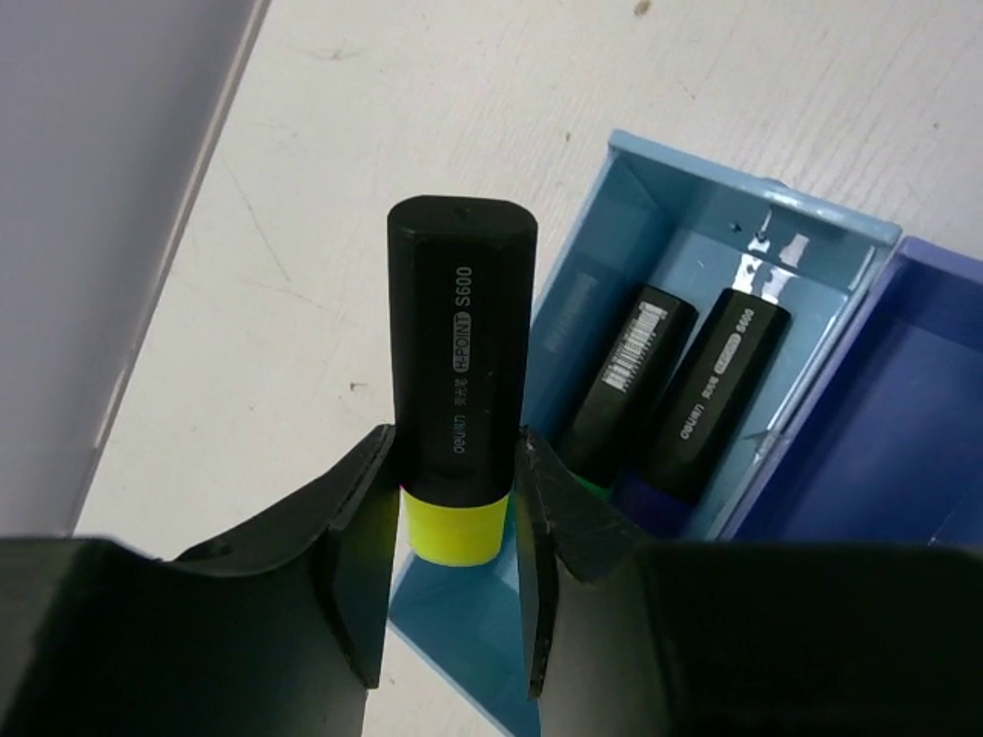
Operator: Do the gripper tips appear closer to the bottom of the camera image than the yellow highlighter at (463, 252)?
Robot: Yes.
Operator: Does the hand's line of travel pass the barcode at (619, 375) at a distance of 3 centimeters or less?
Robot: No.
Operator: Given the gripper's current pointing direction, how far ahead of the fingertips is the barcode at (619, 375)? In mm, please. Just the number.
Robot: 55
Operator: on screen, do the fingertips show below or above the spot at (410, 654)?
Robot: Above.
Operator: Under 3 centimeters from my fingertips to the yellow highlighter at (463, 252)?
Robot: No.
